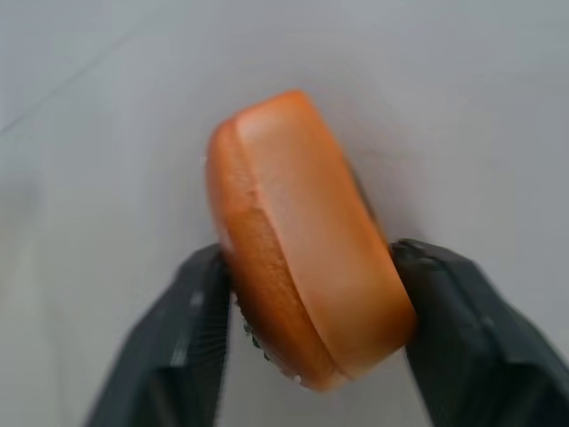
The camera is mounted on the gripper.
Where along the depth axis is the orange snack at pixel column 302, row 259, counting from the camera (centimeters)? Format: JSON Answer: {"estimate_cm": 7.2}
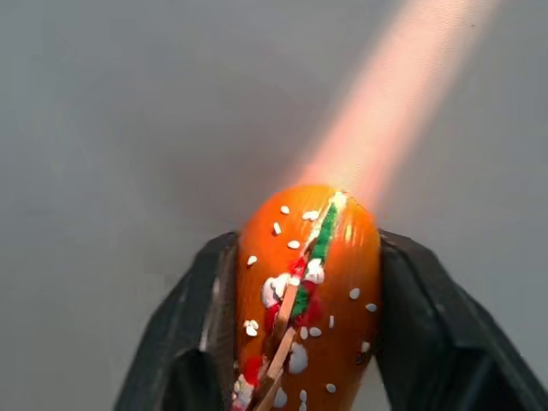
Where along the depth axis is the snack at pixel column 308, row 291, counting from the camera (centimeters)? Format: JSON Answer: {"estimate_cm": 7.3}
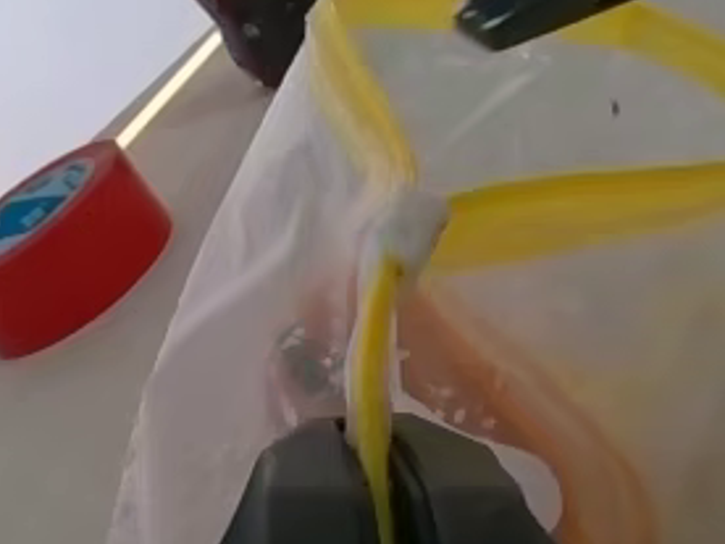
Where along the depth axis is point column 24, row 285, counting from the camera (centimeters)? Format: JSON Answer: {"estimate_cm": 47.6}
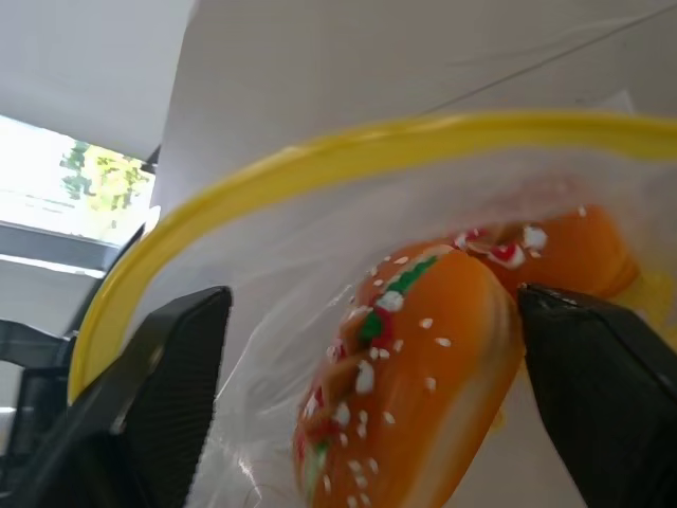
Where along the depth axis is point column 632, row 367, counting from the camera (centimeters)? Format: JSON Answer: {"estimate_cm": 6.2}
